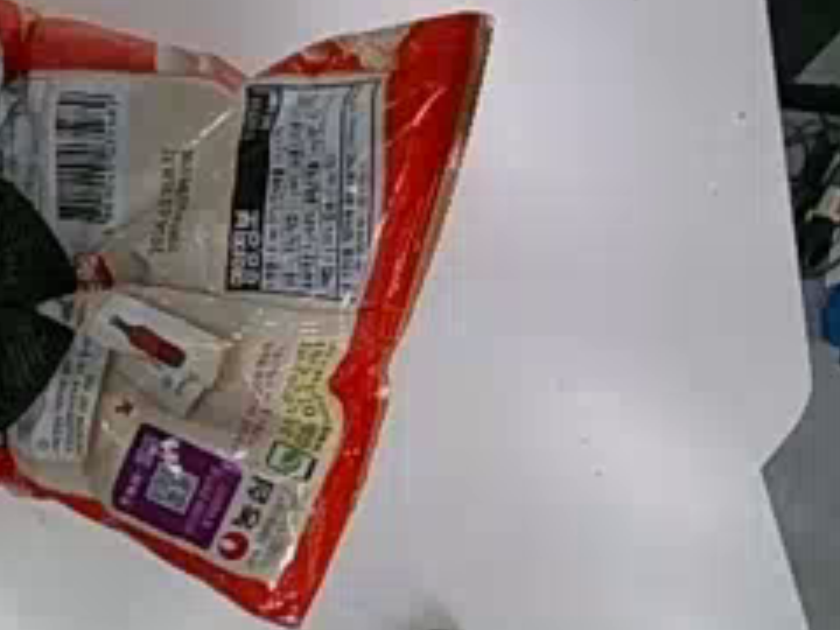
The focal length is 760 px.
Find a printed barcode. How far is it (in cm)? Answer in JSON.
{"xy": [85, 110], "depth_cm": 22.0}
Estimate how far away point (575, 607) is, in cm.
52.7
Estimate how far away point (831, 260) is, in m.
2.129
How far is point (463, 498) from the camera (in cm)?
41.6
